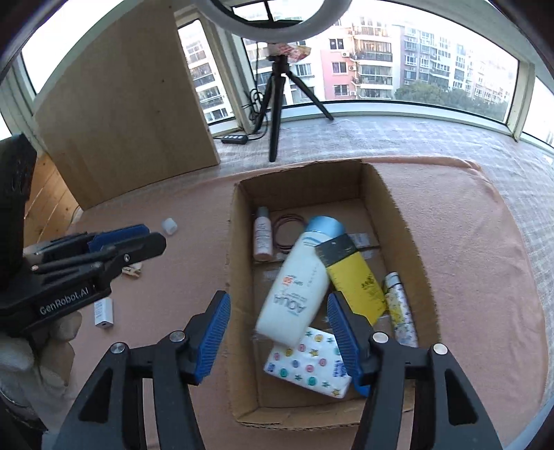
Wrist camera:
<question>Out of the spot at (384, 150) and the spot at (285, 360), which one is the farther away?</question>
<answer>I think the spot at (384, 150).</answer>
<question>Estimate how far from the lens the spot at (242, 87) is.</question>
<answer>About 35.6 cm.</answer>
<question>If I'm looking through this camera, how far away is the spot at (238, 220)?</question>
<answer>It's 23.9 cm away.</answer>
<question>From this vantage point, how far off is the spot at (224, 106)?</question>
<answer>The depth is 43.8 cm.</answer>
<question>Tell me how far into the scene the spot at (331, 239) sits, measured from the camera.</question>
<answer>Around 21.5 cm.</answer>
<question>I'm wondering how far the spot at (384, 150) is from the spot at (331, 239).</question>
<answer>roughly 25.2 cm</answer>
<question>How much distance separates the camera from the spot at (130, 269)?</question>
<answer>The camera is 29.0 cm from the spot at (130, 269).</answer>
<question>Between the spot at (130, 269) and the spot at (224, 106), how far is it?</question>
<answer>Approximately 41.9 cm.</answer>
